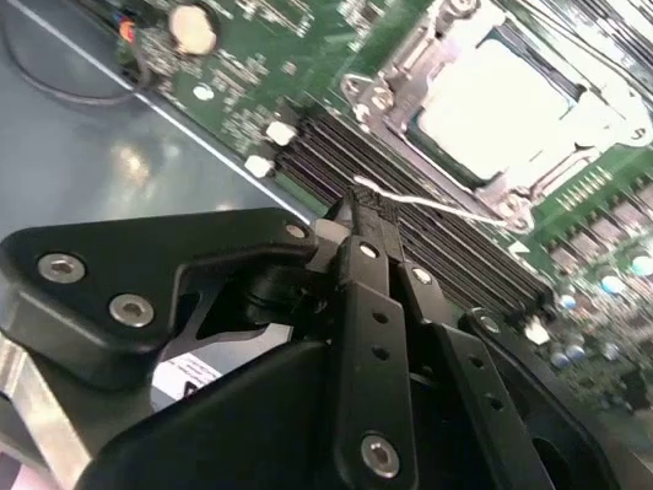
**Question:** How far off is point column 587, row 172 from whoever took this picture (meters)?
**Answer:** approximately 0.191 meters

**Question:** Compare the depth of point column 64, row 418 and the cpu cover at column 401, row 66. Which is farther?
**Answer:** the cpu cover at column 401, row 66

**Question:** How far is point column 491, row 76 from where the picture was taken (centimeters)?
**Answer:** approximately 17.3 centimeters

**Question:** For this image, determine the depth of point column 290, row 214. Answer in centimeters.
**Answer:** approximately 11.5 centimeters

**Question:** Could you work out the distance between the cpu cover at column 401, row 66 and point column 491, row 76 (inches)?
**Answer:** approximately 1.3 inches

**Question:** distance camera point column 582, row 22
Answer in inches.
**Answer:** approximately 6.3 inches

